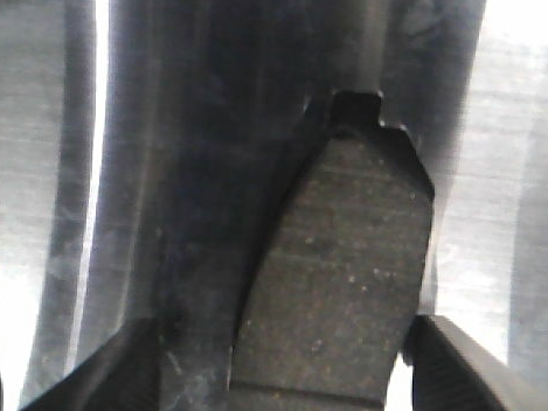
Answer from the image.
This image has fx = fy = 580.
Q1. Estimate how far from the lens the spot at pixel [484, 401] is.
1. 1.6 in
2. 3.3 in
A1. 2.

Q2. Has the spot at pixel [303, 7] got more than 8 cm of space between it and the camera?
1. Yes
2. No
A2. 1.

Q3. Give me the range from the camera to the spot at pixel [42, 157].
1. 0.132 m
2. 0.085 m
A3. 1.

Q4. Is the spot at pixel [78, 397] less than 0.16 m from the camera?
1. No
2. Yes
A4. 2.

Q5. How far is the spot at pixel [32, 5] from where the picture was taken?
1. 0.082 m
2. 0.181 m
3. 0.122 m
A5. 3.

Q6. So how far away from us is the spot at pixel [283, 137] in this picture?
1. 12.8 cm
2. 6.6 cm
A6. 1.

